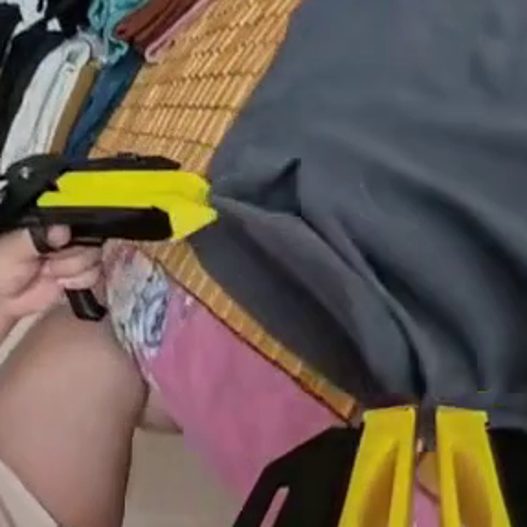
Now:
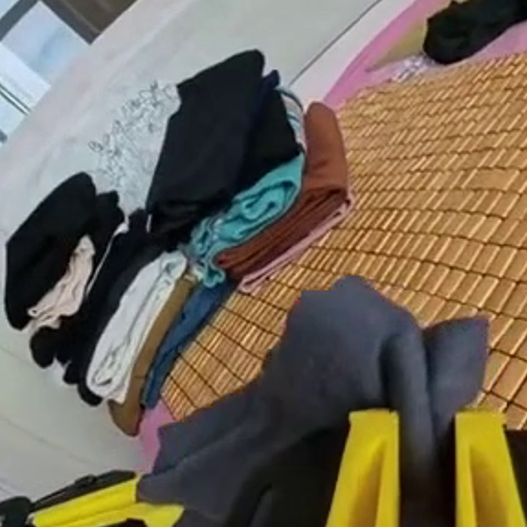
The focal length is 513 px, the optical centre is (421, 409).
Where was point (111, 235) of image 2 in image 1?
[10, 37]
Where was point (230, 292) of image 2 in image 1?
[136, 67]
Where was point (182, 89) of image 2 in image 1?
out of view
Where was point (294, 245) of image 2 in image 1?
[197, 0]
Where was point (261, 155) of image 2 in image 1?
out of view
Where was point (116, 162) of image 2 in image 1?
out of view
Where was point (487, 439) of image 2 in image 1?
moved
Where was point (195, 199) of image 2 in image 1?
out of view
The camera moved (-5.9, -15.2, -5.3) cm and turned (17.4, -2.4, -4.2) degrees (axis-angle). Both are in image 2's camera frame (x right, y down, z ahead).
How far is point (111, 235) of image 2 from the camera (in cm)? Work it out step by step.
In image 1: (10, 37)
Lens distortion: too large to triangulate
Estimated depth ~ 78.1 cm
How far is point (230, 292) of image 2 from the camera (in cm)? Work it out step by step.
In image 1: (136, 67)
Lens distortion: too large to triangulate
Estimated depth ~ 89.8 cm
